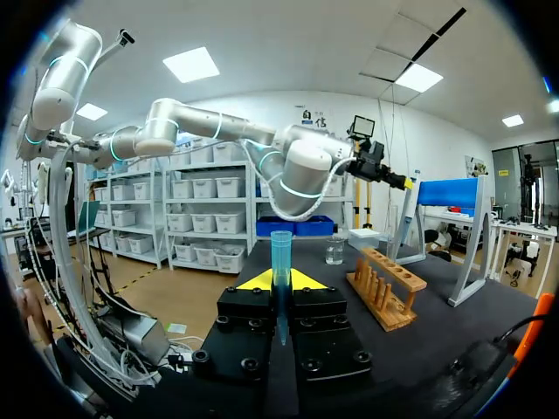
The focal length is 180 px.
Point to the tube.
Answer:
(279, 249)

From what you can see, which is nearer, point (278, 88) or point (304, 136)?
point (304, 136)

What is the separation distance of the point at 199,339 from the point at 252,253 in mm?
913

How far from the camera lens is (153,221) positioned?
200.7cm

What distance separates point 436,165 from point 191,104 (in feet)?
14.827

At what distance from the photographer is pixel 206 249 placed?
2025 mm

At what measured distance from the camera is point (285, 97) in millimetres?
2498

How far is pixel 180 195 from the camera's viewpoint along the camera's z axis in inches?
82.47

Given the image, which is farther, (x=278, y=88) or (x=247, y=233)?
(x=278, y=88)

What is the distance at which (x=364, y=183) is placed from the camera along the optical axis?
8.123 ft

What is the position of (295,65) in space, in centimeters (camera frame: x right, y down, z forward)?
(16.0, -176.2, 187.8)

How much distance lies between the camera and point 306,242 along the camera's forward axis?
34.46 inches

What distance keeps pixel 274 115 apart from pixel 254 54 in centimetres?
101.7

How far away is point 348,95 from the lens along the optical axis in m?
2.482

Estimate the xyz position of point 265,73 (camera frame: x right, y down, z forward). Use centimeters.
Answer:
(-24.5, -176.2, 204.6)

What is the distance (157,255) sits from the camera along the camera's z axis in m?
2.057

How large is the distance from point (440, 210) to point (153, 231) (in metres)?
3.715

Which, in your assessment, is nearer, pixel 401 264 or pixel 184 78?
pixel 401 264
